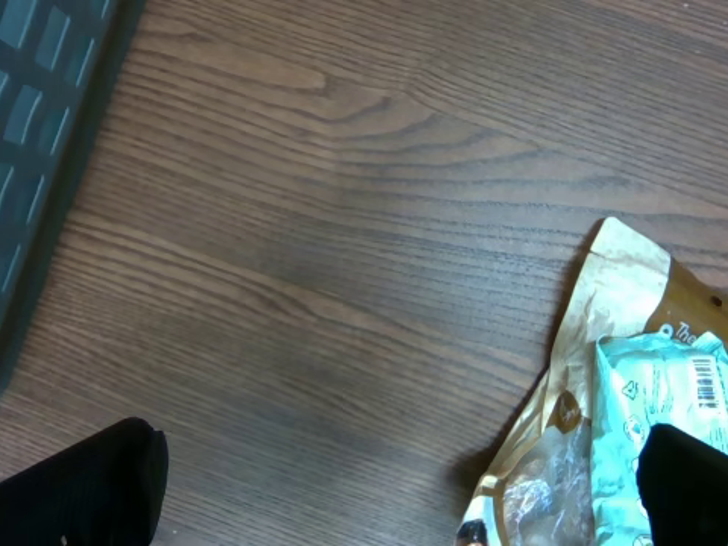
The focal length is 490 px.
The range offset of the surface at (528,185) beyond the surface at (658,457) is 19.6 cm.
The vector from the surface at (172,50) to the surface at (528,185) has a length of 22.6 cm.
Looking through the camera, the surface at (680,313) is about 25.1 cm away.
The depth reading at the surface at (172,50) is 29.9 cm.
